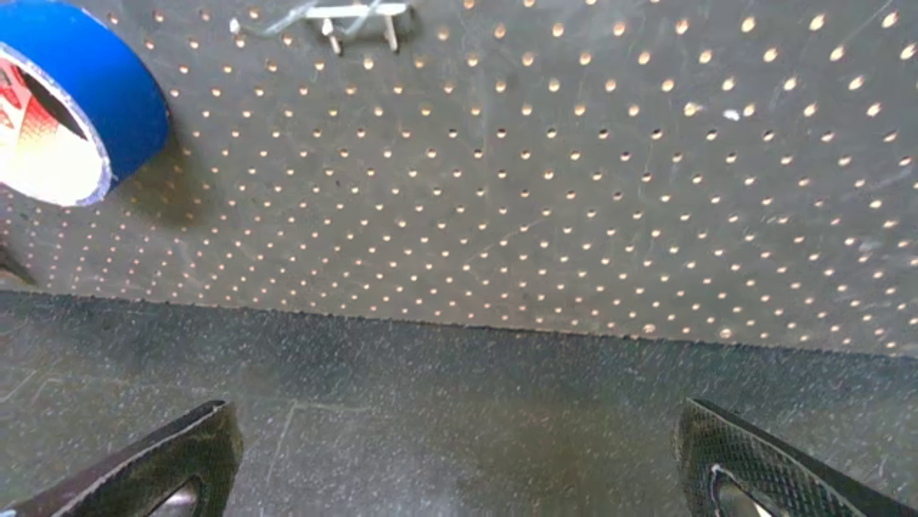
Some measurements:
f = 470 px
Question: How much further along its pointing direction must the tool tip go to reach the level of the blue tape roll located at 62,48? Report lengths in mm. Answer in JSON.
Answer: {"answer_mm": 156}

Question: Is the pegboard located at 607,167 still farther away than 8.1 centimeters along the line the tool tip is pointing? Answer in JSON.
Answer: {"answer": true}

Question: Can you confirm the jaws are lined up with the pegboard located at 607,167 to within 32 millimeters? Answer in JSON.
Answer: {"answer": false}

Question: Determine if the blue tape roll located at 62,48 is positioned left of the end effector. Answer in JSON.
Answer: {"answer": true}

